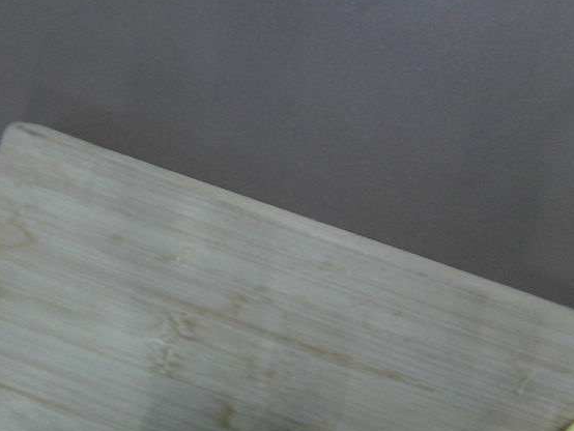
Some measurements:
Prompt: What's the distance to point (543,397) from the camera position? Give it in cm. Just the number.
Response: 15.6

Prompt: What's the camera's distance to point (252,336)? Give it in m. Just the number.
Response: 0.157

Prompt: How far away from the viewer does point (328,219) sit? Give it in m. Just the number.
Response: 0.171

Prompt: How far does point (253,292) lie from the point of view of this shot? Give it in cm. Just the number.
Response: 15.6

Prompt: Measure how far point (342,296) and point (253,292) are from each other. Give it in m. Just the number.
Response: 0.029

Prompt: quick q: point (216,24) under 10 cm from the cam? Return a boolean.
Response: false

